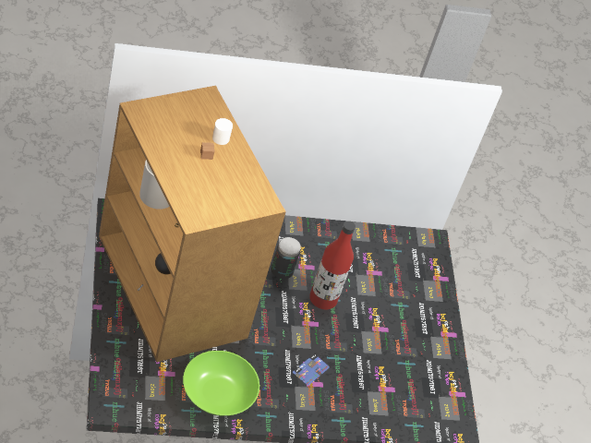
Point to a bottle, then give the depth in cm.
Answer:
(333, 269), 370.6 cm

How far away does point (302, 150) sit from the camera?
389.9cm

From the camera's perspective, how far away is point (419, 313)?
388.6 cm

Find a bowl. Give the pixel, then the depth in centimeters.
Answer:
(221, 383), 361.2 centimeters

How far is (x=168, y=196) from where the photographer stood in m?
3.31

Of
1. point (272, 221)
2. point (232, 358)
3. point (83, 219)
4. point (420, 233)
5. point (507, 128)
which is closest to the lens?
point (272, 221)

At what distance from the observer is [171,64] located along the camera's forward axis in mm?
3631

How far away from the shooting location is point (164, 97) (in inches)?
137.91

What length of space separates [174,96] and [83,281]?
0.96 meters

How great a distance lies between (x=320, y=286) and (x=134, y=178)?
1.899 ft

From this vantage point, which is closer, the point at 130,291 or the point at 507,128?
the point at 130,291

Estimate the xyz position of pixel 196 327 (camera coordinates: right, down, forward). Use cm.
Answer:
(-24.2, 25.8, 357.0)

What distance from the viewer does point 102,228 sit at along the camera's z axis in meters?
3.80

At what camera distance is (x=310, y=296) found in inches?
151.05

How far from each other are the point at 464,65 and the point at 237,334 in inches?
58.75

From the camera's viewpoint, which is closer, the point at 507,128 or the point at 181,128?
the point at 181,128

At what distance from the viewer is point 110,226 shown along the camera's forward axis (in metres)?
3.81

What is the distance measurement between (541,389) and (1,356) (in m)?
1.77

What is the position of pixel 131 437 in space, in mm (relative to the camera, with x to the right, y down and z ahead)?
(-498, 655, 4450)
